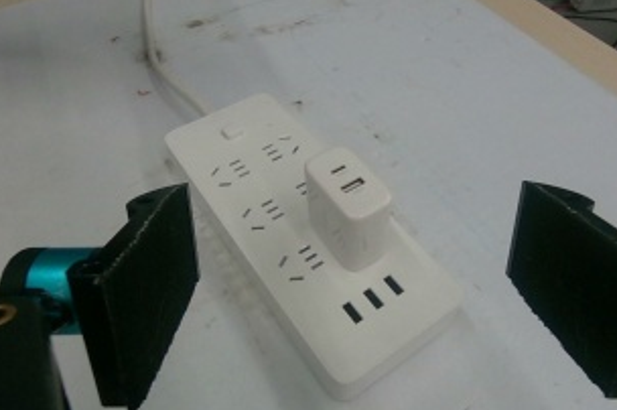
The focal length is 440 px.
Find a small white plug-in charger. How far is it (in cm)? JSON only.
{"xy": [346, 191], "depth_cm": 21.2}
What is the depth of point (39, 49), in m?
0.424
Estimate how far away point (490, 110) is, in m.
0.364
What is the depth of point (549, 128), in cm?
35.1
